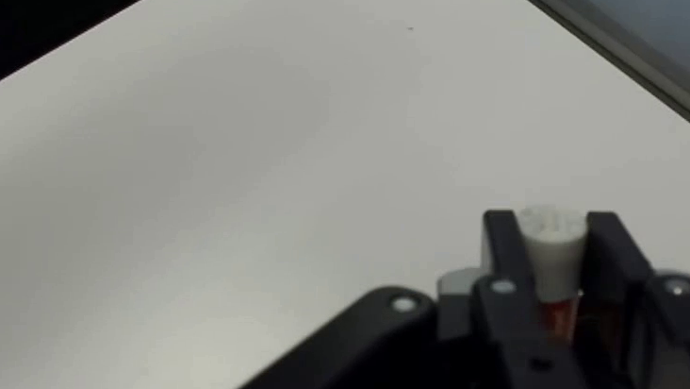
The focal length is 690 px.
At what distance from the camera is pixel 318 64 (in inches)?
18.14

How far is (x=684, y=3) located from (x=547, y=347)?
1291 millimetres

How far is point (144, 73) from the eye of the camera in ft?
1.516

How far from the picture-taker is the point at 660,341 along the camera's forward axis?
111 millimetres

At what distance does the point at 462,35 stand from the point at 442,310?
0.370 meters

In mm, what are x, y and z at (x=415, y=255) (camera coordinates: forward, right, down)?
(397, 41, 35)

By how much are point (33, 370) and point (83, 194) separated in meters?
0.101

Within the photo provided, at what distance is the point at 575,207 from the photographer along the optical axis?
0.407m

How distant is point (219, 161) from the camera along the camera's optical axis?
431 millimetres

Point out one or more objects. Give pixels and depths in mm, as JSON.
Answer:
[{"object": "marker", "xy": [555, 254], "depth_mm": 161}]

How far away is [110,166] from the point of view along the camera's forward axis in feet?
1.416

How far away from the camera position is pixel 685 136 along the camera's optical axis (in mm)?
426

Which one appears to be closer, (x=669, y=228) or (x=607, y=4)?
(x=669, y=228)

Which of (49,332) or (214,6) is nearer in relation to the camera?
(49,332)

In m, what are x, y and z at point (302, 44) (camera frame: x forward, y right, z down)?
(0.469, -0.028, -0.101)

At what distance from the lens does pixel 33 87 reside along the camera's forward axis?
1.509ft

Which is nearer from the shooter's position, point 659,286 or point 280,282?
point 659,286

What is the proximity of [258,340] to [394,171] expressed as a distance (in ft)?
0.417
